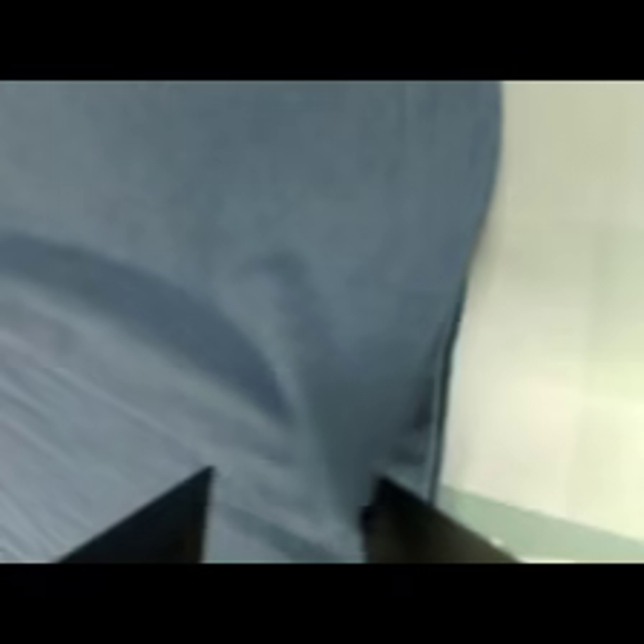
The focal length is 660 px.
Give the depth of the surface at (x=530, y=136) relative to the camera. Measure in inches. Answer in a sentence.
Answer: The surface at (x=530, y=136) has a depth from the camera of 5.8 in.
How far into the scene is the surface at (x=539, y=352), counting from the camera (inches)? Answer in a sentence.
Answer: The distance between the lens and the surface at (x=539, y=352) is 6.8 in.
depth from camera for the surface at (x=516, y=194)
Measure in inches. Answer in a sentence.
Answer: The range from the camera to the surface at (x=516, y=194) is 6.1 in.
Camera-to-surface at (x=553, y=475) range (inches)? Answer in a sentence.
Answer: The surface at (x=553, y=475) is at a depth of 7.4 in.
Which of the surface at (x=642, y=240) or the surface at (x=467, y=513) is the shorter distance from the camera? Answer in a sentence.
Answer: In this photo, of the surface at (x=642, y=240) and the surface at (x=467, y=513), the one closer to the camera is the surface at (x=642, y=240).
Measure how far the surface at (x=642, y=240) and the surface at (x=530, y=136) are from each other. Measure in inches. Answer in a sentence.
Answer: The actual distance between the surface at (x=642, y=240) and the surface at (x=530, y=136) is close to 1.3 in.
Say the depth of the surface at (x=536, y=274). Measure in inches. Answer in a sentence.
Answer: Relative to the camera, the surface at (x=536, y=274) sits at a depth of 6.4 in.
